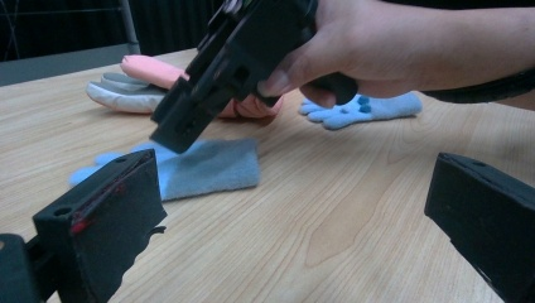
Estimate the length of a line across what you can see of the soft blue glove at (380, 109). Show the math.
Real size ≈ 13.0 cm
Edge pixels: (307, 115), (422, 106)
Apparent size = √((422 - 307)² + (115 - 106)²) = 115 px
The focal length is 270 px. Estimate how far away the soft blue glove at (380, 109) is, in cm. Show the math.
Depth = focal length × real size / apparent size = 270 × 13.0 / 115 = 30.5 cm
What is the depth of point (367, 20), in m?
0.161
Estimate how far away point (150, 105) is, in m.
0.285
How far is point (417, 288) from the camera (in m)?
0.136
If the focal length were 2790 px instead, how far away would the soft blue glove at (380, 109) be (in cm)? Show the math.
Depth = focal length × real size / apparent size = 2790 × 13.0 / 115 = 315.4 cm
